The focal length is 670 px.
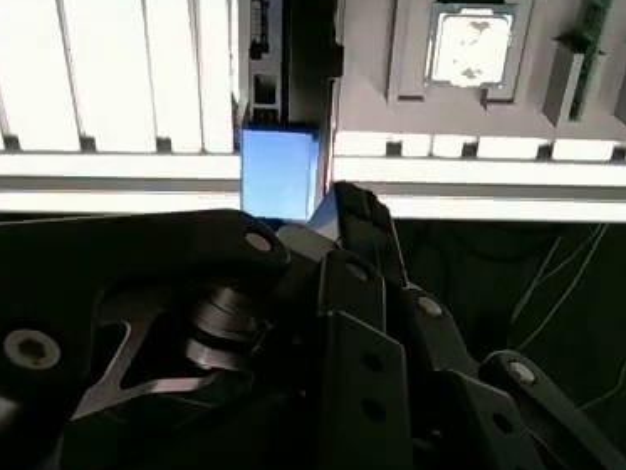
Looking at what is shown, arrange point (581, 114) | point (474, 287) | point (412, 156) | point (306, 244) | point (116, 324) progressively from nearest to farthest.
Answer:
point (116, 324) → point (306, 244) → point (581, 114) → point (412, 156) → point (474, 287)

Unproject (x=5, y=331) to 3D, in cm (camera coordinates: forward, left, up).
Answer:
(7.2, 3.4, -1.1)

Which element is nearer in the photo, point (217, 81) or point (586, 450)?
point (586, 450)

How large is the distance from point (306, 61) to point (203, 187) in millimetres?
199

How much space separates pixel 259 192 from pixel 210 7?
163 millimetres

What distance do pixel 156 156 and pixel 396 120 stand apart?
12.5 cm

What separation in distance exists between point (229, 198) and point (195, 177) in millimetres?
21

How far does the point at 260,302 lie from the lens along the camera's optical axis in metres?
0.115

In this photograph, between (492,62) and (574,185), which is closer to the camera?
(492,62)

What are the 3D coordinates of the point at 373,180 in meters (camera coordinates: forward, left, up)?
(0.361, -0.032, 0.029)

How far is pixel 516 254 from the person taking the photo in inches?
54.05

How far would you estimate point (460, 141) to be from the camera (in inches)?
13.69

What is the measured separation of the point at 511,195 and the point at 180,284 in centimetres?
29.3

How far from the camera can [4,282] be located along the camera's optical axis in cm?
7.8

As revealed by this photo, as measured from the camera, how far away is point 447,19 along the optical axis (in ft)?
0.976

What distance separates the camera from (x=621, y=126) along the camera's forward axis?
1.103 ft

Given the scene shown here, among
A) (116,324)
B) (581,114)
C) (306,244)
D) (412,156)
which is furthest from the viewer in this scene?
(412,156)

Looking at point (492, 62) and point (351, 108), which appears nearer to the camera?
point (492, 62)

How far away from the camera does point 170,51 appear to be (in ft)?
1.059

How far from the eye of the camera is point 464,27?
11.78 inches

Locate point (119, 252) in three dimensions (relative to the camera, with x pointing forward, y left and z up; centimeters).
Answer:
(9.4, 2.8, -0.3)

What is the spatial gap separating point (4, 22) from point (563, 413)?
0.305 m

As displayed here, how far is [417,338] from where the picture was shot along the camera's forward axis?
117 mm
